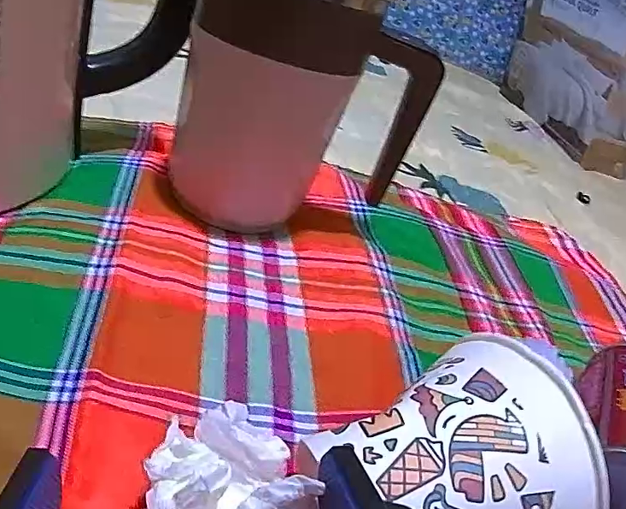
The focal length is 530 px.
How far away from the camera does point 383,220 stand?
1.053ft

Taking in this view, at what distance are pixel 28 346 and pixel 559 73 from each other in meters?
1.413

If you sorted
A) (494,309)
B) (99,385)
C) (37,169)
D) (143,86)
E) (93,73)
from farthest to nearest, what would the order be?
(143,86) → (494,309) → (93,73) → (37,169) → (99,385)

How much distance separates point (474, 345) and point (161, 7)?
0.226 metres

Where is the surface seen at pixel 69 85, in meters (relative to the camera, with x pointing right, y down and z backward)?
(-0.119, -0.090, -0.239)

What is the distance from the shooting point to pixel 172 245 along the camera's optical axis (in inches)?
9.22

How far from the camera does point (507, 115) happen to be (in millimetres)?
1256

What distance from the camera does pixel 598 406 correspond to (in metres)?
0.190

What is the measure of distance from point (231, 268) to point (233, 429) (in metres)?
0.118

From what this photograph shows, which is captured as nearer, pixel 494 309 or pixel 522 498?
pixel 522 498

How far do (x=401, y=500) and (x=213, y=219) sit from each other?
0.176m

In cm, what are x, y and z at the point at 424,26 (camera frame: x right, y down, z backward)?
(33.5, -63.0, -134.9)

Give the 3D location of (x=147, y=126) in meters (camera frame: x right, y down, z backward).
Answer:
(-0.106, -0.087, -0.331)

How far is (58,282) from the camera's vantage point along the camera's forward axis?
0.190 metres

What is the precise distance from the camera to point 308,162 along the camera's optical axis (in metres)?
0.258

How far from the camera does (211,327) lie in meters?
0.201

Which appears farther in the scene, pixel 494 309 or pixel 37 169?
pixel 494 309

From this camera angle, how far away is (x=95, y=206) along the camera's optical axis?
24.0 centimetres

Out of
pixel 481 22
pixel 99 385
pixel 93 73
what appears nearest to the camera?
pixel 99 385

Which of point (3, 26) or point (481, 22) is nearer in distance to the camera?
point (3, 26)

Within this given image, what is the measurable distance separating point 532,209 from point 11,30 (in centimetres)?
67.7

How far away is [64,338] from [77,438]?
1.69 inches

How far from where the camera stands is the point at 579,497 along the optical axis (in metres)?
0.127
